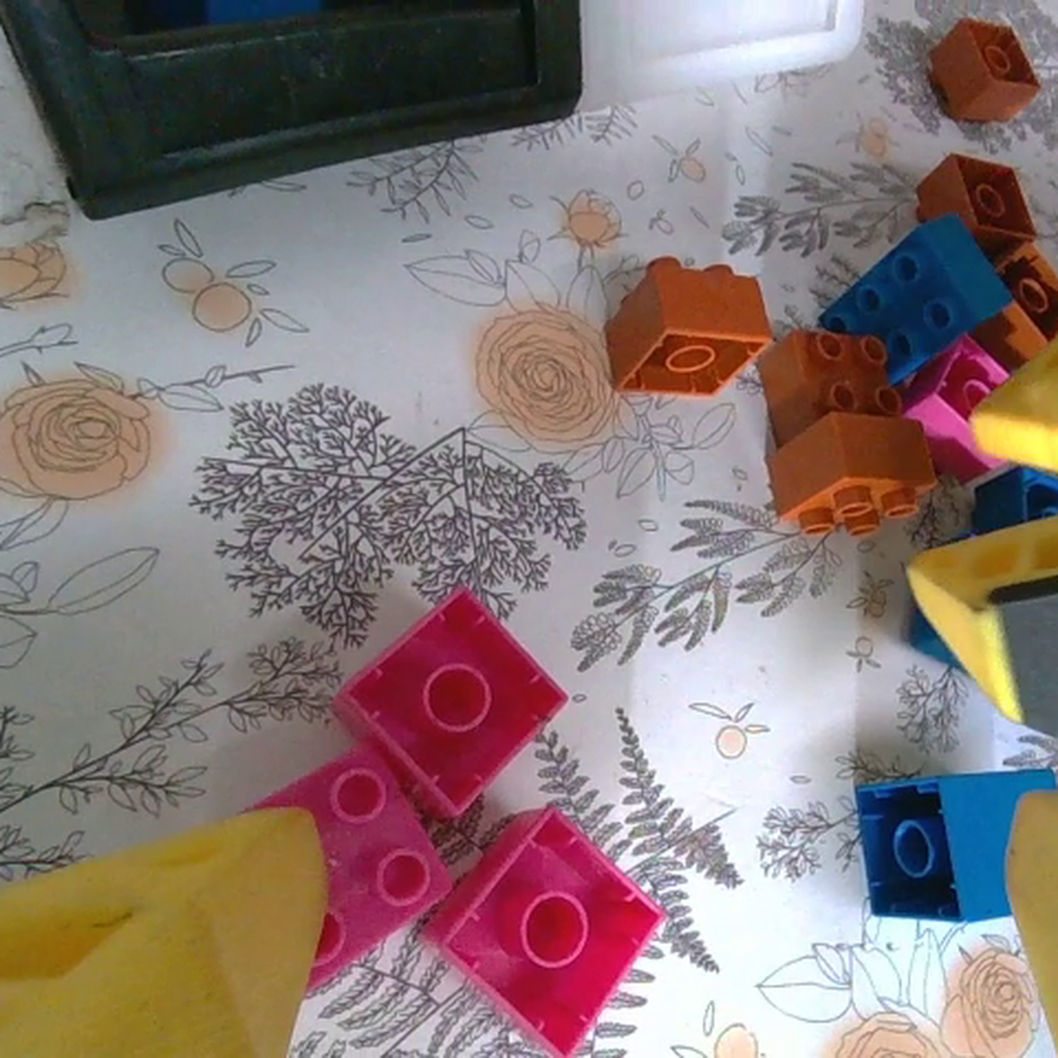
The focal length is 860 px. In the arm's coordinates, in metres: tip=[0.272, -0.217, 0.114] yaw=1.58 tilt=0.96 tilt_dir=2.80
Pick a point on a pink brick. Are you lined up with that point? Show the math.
Pink brick: at (545, 924)
Spot straight below the gripper: (483, 875)
Offset right in the picture ~ 0.013 m
Offset up in the picture ~ -0.008 m
Picture right, in the arm's axes = (cos(yaw), sin(yaw)) = (cos(1.58), sin(1.58)) = (-0.009, 1.000)
Picture up, in the arm's axes = (-sin(yaw), cos(yaw)) = (-1.000, -0.009)
Move = offset right * picture right + offset up * picture up = 0.013 * (-0.009, 1.000) + (-0.008) * (-1.000, -0.009) = (0.008, 0.013) m
Target = tip + move = (0.272, -0.217) + (0.008, 0.013) = (0.280, -0.204) m
Length of the move = sqrt(0.008**2 + 0.013**2) = 0.015 m
Lined up (within 0.02 m)? 0.015 < 0.02, so yes
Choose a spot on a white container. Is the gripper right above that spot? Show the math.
White container: at (649, 49)
Spot straight below the gripper: (483, 875)
Offset right in the picture ~ 0.024 m
Offset up in the picture ~ 0.204 m
Picture right, in the arm's axes = (cos(yaw), sin(yaw)) = (cos(1.58), sin(1.58)) = (-0.009, 1.000)
Picture up, in the arm's axes = (-sin(yaw), cos(yaw)) = (-1.000, -0.009)
Move = offset right * picture right + offset up * picture up = 0.024 * (-0.009, 1.000) + 0.204 * (-1.000, -0.009) = (-0.204, 0.022) m
Target = tip + move = (0.272, -0.217) + (-0.204, 0.022) = (0.068, -0.195) m
Length of the move = sqrt((-0.204)**2 + 0.022**2) = 0.205 m
Lined up (within 0.02 m)? 0.205 >= 0.02, so no
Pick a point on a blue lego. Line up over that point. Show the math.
Blue lego: at (933, 287)
Spot straight below the gripper: (483, 875)
Offset right in the picture ~ 0.110 m
Offset up in the picture ~ 0.153 m
Picture right, in the arm's axes = (cos(yaw), sin(yaw)) = (cos(1.58), sin(1.58)) = (-0.009, 1.000)
Picture up, in the arm's axes = (-sin(yaw), cos(yaw)) = (-1.000, -0.009)
Move = offset right * picture right + offset up * picture up = 0.110 * (-0.009, 1.000) + 0.153 * (-1.000, -0.009) = (-0.154, 0.109) m
Target = tip + move = (0.272, -0.217) + (-0.154, 0.109) = (0.118, -0.108) m
Length of the move = sqrt((-0.154)**2 + 0.109**2) = 0.189 m
Lined up before the move (within 0.02 m)? 0.189 >= 0.02, so no
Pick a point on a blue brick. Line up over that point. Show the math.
Blue brick: at (1017, 497)
Spot straight below the gripper: (483, 875)
Offset right in the picture ~ 0.155 m
Offset up in the picture ~ 0.107 m
Picture right, in the arm's axes = (cos(yaw), sin(yaw)) = (cos(1.58), sin(1.58)) = (-0.009, 1.000)
Picture up, in the arm's axes = (-sin(yaw), cos(yaw)) = (-1.000, -0.009)
Move = offset right * picture right + offset up * picture up = 0.155 * (-0.009, 1.000) + 0.107 * (-1.000, -0.009) = (-0.108, 0.154) m
Target = tip + move = (0.272, -0.217) + (-0.108, 0.154) = (0.164, -0.063) m
Length of the move = sqrt((-0.108)**2 + 0.154**2) = 0.188 m
Lined up before the move (within 0.02 m)? 0.188 >= 0.02, so no
